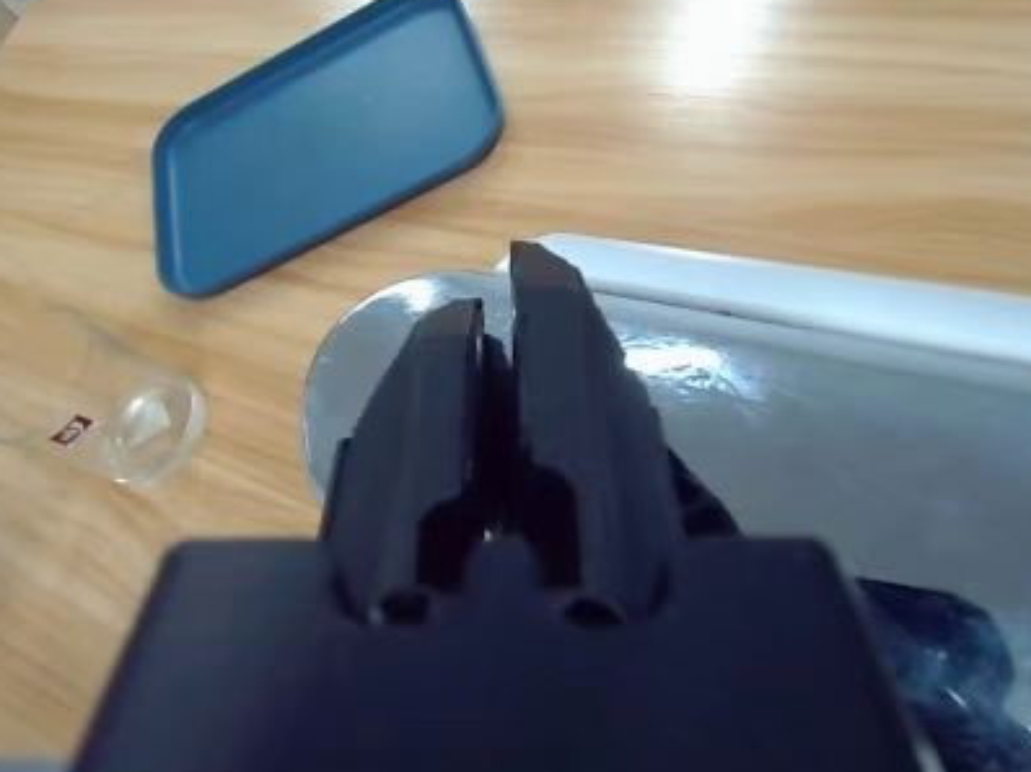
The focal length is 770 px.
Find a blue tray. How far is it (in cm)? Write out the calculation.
Position in the image: (374, 107)
Edge pixels: (156, 217), (480, 55)
Size in pixels = sqrt((480 - 156)^2 + (217 - 55)^2) = 362 px
Real size: about 23.1 cm
Distance from the camera = focal length * real size / size in pixels = 770 * 23.1 / 362 = 49.1 cm
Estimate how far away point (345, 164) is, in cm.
45.7
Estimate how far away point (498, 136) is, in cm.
42.0
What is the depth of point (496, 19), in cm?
46.5
